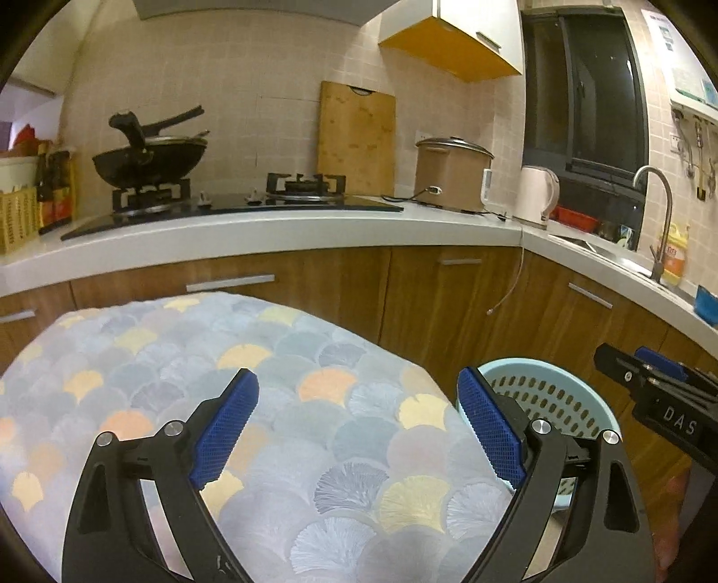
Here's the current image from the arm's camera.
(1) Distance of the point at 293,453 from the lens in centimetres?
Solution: 17.6
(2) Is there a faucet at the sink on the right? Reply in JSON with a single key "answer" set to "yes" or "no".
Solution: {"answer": "yes"}
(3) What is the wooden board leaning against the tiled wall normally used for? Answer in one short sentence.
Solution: It is normally used as a surface for cutting food.
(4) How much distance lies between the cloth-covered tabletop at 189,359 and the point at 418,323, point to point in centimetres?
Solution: 51.1
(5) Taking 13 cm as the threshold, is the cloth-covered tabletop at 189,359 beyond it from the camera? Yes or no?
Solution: yes
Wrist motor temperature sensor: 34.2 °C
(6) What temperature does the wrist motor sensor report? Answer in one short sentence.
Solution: The wrist motor sensor reports 34.2 °C.
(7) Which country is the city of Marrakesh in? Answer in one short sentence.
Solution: Marrakesh is in Morocco.
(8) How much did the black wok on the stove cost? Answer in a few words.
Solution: Can't tell from the photo.
